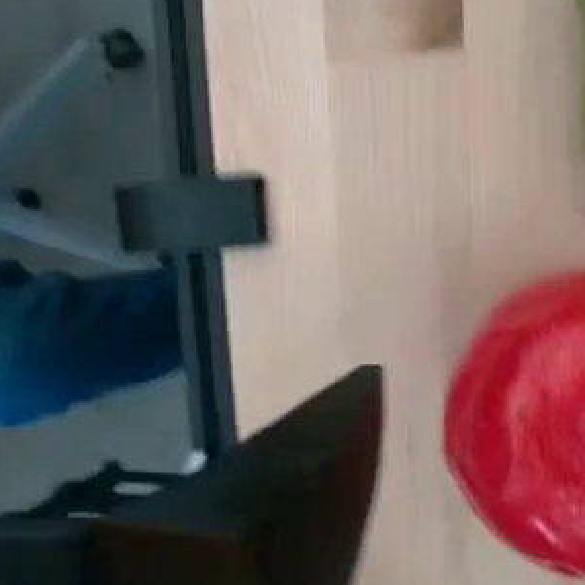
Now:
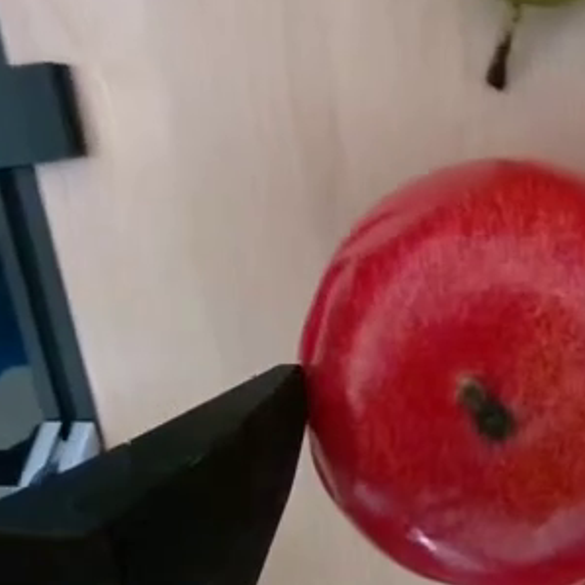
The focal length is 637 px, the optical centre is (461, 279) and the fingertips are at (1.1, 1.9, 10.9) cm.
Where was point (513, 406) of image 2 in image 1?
out of view
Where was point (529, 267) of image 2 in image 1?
out of view
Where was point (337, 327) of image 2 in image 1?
[501, 373]
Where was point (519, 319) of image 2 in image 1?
out of view
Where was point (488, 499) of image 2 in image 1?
out of view
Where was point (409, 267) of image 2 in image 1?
[558, 339]
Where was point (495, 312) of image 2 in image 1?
out of view
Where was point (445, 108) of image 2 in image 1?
[553, 230]
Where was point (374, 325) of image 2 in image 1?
[533, 374]
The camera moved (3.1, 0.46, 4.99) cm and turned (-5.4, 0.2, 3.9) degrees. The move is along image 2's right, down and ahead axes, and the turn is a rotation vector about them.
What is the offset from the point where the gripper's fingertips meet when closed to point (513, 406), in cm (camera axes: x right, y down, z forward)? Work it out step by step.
Match in image 1: out of view, so can't triangulate
Depth by eye ~ 9.2 cm
Right of the camera = (x - centre x) * depth / focal length = (513 - 461) * 9.2 / 637 = 0.8 cm
Down from the camera = (y - centre y) * depth / focal length = (406 - 279) * 9.2 / 637 = 1.8 cm
Offset = (right, down, depth) - fingertips = (0.8, 1.8, 9.2) - (1.1, 1.9, 10.9) = (-0.3, -0.1, -1.7) cm
Would the fingertips close on that exact spot? yes
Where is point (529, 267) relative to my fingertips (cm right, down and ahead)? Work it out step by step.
Match in image 1: out of view, so can't triangulate
Depth by eye ~ 9.3 cm
Right of the camera = (x - centre x) * depth / focal length = (529 - 461) * 9.3 / 637 = 1.0 cm
Down from the camera = (y - centre y) * depth / focal length = (267 - 279) * 9.3 / 637 = -0.2 cm
Offset = (right, down, depth) - fingertips = (1.0, -0.2, 9.3) - (1.1, 1.9, 10.9) = (-0.1, -2.1, -1.6) cm
Would the fingertips close on that exact spot? no
